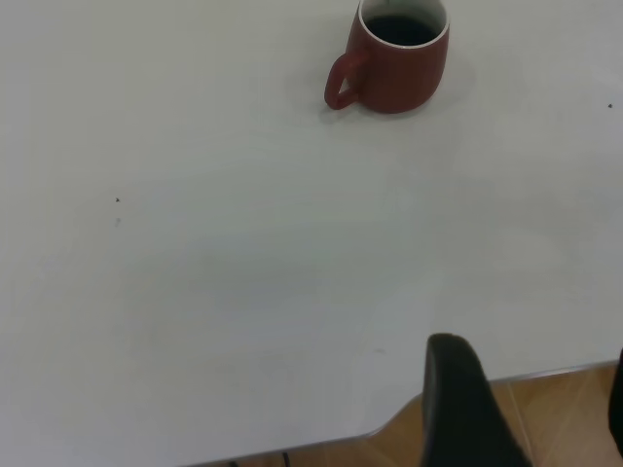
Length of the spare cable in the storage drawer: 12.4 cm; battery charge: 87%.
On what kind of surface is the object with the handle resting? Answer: A pale, whitish tabletop
Need depth of the surface at (546, 244) from the camera. Round it. Answer: 52 centimeters
Give the depth of the surface at (322, 426) relative to the camera. Round it. Answer: 45 centimeters
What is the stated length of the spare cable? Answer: 12.4 cm
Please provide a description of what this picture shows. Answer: A dark red cup with a handle stands on a pale tabletop, with dark gripper fingers at the lower right and a brown area beyond the table's edge.
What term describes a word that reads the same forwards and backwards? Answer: Such a word is called a palindrome.
What's the z-distance of the red cup at pixel (398, 59) from the camera? Round it. Answer: 51 centimeters
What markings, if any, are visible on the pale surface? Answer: The pale surface is mostly plain, with a few small dark specks.
